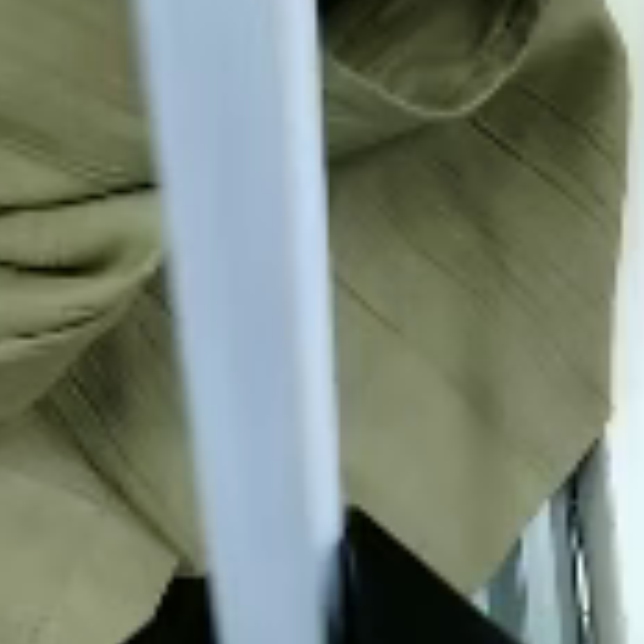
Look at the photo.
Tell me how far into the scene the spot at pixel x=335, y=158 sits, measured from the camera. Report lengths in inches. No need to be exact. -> 11 inches
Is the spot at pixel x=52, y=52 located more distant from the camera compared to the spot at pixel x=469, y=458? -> no
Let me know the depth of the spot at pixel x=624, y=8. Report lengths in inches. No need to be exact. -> 12 inches
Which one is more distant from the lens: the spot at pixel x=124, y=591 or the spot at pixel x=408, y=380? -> the spot at pixel x=408, y=380
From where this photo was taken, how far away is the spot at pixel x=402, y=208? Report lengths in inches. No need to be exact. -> 11 inches
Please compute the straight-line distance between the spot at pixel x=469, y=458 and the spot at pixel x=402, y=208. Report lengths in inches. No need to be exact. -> 2 inches
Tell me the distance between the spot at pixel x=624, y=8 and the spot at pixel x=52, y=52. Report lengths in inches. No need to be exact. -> 6 inches
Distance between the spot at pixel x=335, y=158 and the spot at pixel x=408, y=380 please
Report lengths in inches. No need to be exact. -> 2 inches
